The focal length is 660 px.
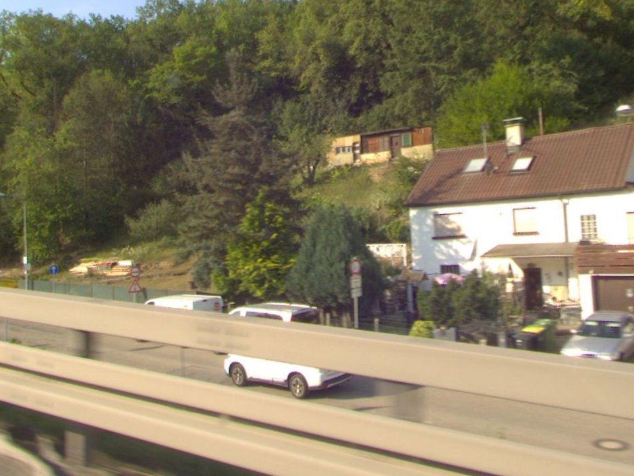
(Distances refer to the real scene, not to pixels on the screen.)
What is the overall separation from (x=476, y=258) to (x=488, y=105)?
14.9m

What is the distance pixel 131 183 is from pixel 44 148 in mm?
8851

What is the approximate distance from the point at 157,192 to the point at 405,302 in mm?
39017

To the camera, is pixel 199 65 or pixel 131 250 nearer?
pixel 131 250

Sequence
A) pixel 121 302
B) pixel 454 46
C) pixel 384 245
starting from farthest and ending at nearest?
1. pixel 454 46
2. pixel 384 245
3. pixel 121 302

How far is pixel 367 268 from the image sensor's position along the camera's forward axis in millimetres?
26295

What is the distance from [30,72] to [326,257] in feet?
177

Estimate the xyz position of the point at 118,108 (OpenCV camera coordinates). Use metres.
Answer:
(-19.33, -12.13, 63.68)

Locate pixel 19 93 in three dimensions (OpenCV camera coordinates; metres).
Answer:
(-34.16, -15.99, 75.33)

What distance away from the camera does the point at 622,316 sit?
73.4 ft

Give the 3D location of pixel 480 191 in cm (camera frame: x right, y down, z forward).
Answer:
(789, -217, 3188)

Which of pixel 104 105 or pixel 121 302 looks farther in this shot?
pixel 104 105

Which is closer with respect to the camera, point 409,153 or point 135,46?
point 409,153

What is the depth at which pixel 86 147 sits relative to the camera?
193ft

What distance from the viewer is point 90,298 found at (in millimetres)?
44213

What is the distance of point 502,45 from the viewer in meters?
56.8

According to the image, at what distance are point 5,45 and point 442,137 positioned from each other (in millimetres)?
51230

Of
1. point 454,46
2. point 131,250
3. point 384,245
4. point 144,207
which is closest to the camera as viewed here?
point 384,245

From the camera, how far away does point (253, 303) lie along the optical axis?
101ft

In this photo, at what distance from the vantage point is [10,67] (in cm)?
6726

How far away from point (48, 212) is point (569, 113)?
4192 cm

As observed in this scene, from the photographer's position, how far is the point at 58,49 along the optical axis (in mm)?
72159

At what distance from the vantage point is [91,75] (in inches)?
2534
